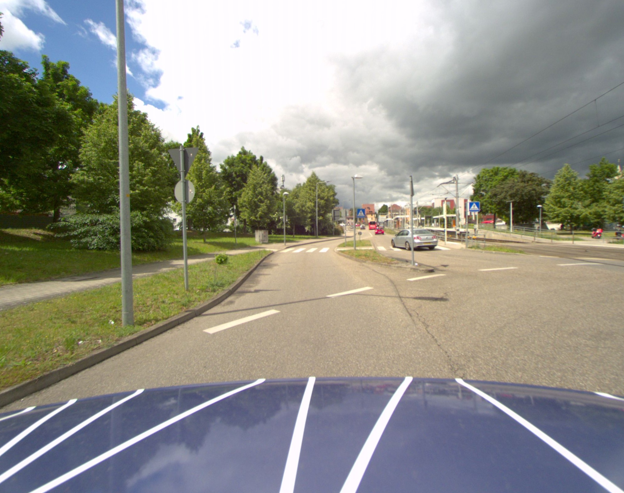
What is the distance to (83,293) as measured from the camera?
775 centimetres

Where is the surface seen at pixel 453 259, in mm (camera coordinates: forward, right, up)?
(14519, 7177, -611)

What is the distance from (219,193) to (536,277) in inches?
792

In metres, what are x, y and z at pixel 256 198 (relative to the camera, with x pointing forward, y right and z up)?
(30.78, -5.99, 5.25)

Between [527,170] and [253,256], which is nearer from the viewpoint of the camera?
[253,256]

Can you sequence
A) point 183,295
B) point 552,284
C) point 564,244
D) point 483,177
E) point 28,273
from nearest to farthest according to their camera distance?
point 183,295, point 552,284, point 28,273, point 564,244, point 483,177

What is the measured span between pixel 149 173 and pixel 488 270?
53.1 feet

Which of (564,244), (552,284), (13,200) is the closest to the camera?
(552,284)

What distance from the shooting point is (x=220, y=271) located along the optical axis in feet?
35.8

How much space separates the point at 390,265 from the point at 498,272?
3.71 m

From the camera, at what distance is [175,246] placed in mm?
18911

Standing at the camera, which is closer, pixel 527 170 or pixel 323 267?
pixel 323 267

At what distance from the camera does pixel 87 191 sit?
48.8 ft

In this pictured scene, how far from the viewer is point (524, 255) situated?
14.1 m

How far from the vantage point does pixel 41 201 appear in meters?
19.4

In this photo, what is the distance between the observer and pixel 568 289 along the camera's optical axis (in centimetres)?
725

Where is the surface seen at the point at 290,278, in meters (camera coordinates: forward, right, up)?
(10.58, -0.79, -1.16)

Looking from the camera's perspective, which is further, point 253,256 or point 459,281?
point 253,256

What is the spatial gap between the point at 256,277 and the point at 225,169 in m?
26.2

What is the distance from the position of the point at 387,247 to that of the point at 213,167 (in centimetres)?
1512

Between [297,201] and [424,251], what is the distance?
23.7 meters

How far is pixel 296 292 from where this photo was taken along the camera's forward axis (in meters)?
8.11

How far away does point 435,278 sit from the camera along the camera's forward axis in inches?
360
